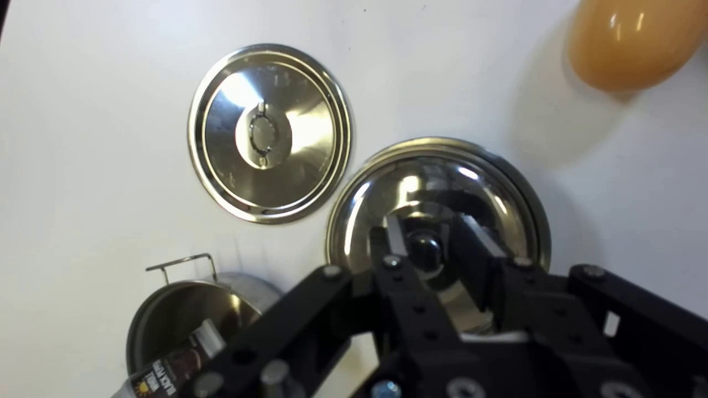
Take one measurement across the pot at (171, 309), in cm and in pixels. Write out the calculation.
Actual size ≈ 7.4 cm
Edges: (131, 323), (261, 279)
Size in pixels = √((261 − 131)² + (323 − 279)²) = 137 px
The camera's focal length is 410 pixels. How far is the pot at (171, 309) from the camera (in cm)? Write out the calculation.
Depth = focal length × actual size / size in pixels = 410 × 7.4 / 137 = 22.1 cm
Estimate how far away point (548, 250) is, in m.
0.185
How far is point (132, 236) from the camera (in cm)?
27.1
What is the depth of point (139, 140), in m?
0.260
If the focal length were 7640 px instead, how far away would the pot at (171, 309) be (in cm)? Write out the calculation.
Depth = focal length × actual size / size in pixels = 7640 × 7.4 / 137 = 412.7 cm
